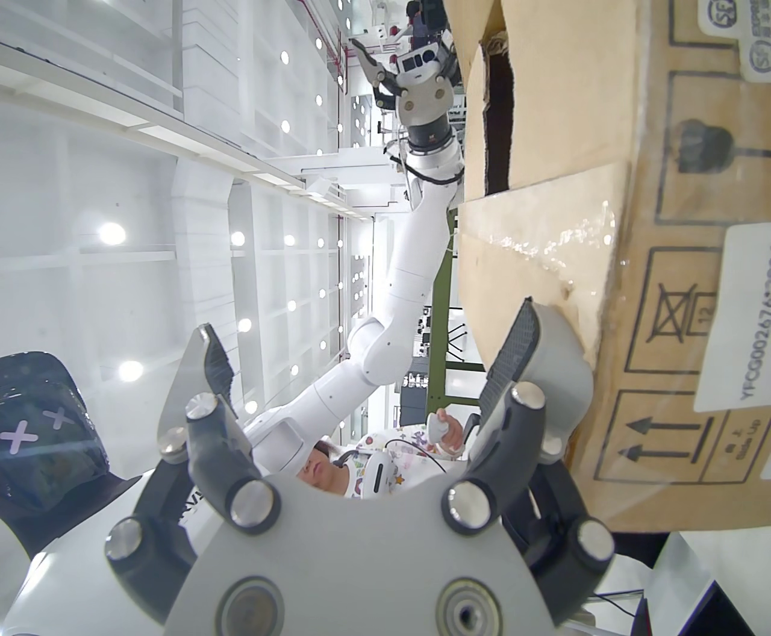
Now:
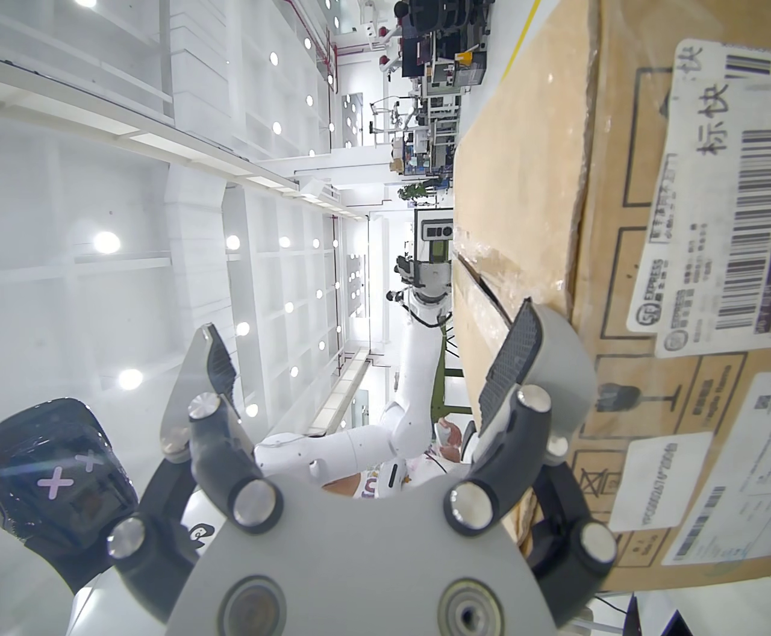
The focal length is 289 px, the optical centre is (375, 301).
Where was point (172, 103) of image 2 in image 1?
[182, 98]
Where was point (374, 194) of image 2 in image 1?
[381, 195]
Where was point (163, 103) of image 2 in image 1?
[173, 97]
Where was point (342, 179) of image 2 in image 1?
[349, 179]
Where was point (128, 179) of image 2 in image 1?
[136, 171]
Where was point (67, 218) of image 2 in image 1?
[73, 207]
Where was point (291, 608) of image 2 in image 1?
on the gripper
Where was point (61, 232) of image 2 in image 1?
[66, 221]
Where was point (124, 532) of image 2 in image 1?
on the gripper
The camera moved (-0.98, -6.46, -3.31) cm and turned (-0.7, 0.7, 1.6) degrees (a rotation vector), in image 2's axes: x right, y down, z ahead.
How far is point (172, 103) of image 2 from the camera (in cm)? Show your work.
Same point in image 1: (182, 98)
Lens distortion: too large to triangulate
Depth by eye ≈ 353.0 cm
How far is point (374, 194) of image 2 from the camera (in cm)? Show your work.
Same point in image 1: (381, 195)
Lens distortion: small
Corrected for the turn = (381, 195) rotated by (0.7, -0.7, -1.6) degrees = (374, 191)
Parallax in y = 191 − 194 = -3 px, too small to triangulate
Depth by eye ≈ 661.6 cm
